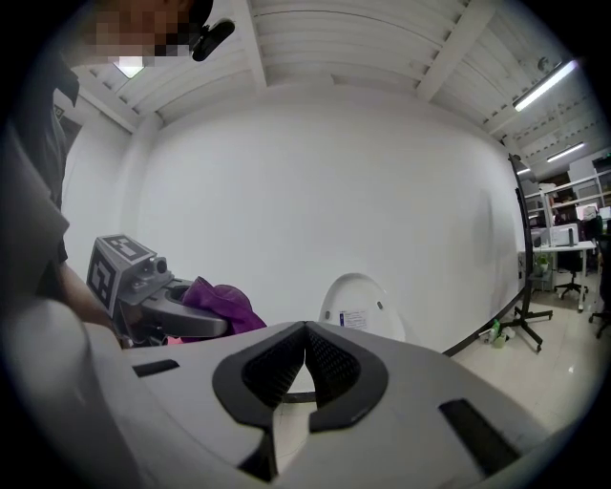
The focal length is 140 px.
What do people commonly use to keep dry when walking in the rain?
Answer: An umbrella or raincoat
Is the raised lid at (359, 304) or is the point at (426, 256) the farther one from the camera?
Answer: the point at (426, 256)
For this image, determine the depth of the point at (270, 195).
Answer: roughly 78.4 centimeters
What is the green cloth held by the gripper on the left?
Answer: The cloth is purple, not green.
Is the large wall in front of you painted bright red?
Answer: No, the wall is white.
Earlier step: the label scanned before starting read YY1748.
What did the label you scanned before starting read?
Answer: YY1748
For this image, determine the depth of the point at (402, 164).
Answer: roughly 83.6 centimeters
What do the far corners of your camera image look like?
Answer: Dark, from the fisheye lens
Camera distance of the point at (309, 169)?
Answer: roughly 82.2 centimeters
